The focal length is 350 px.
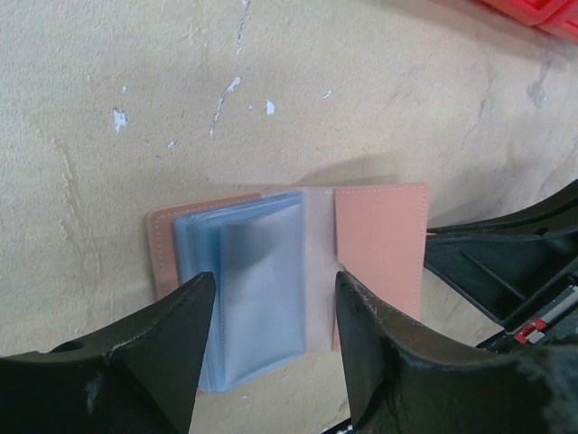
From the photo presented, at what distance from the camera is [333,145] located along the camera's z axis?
0.670 ft

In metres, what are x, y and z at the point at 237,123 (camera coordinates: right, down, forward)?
(-0.027, -0.047, 0.171)

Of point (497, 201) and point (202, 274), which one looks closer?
point (202, 274)

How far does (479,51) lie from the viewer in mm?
255

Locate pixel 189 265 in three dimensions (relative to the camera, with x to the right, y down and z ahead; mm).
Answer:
(-49, 21, 165)

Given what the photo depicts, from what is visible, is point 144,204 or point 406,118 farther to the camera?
point 406,118

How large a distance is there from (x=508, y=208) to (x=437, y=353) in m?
0.32

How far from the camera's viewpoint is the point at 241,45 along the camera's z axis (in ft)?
0.54

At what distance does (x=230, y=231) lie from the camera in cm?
15.9

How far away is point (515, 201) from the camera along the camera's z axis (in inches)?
13.09

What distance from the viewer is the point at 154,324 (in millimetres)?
87

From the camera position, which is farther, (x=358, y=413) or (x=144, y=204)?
(x=144, y=204)

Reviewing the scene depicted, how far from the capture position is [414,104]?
0.760 feet

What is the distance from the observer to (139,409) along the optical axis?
0.07m

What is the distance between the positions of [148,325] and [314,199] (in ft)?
0.42

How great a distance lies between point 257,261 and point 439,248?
0.13 metres

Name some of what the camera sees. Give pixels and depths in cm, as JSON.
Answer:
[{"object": "holder", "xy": [379, 239], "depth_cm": 20.3}]

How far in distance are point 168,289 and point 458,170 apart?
0.23 m
